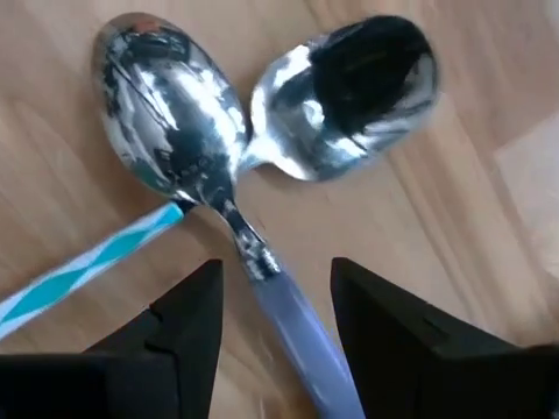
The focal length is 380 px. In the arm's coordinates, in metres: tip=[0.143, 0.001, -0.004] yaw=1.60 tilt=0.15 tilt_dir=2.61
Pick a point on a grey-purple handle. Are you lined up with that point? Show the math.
Grey-purple handle: at (290, 314)
Where the gripper would land: (278, 269)
Gap right in the image: about 0.005 m
Gap up in the image: about -0.016 m
Image right, in the arm's axes = (cos(yaw), sin(yaw)) = (cos(1.60), sin(1.60)) = (-0.029, 1.000)
Image up, in the arm's axes = (-sin(yaw), cos(yaw)) = (-1.000, -0.029)
Move = gap right * image right + gap up * image up = 0.005 * (-0.029, 1.000) + (-0.016) * (-1.000, -0.029) = (0.016, 0.005) m
Target = tip + move = (0.143, 0.001) + (0.016, 0.005) = (0.159, 0.006) m
Distance to move = sqrt(0.016^2 + 0.005^2) = 0.017 m
Lined up (within 0.02 m)? 0.017 < 0.02, so yes
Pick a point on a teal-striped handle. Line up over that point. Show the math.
Teal-striped handle: at (40, 290)
Where the gripper would land: (278, 269)
Gap right in the image: about -0.068 m
Gap up in the image: about -0.004 m
Image right, in the arm's axes = (cos(yaw), sin(yaw)) = (cos(1.60), sin(1.60)) = (-0.029, 1.000)
Image up, in the arm's axes = (-sin(yaw), cos(yaw)) = (-1.000, -0.029)
Move = gap right * image right + gap up * image up = -0.068 * (-0.029, 1.000) + (-0.004) * (-1.000, -0.029) = (0.006, -0.068) m
Target = tip + move = (0.143, 0.001) + (0.006, -0.068) = (0.149, -0.067) m
Distance to move = sqrt(0.006^2 + (-0.068)^2) = 0.068 m
Lined up before the move (within 0.02 m)? 0.068 >= 0.02, so no
